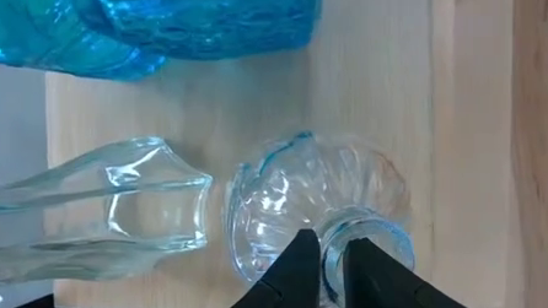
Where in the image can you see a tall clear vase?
(87, 214)

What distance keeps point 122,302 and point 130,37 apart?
0.14m

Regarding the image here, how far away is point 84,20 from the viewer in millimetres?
131

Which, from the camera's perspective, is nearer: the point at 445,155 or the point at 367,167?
the point at 367,167

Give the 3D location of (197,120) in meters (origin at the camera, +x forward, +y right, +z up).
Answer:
(0.199, -0.037, 0.016)

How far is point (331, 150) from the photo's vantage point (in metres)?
0.15

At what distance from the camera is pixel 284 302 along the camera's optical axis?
66mm

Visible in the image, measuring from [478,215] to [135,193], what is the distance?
0.25m

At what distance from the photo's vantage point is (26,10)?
0.13 meters

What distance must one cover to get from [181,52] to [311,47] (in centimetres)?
6.4

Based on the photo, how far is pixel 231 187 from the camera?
0.636 ft

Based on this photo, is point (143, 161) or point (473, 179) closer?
point (143, 161)

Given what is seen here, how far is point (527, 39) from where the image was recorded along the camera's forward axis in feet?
0.98

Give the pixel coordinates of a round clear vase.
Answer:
[315, 203]

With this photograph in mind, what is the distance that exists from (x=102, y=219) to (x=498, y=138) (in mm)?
283

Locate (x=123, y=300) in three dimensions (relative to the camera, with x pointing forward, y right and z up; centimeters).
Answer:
(20.2, -7.6, -7.5)

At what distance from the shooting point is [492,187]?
301 mm

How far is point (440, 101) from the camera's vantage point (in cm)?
31.2
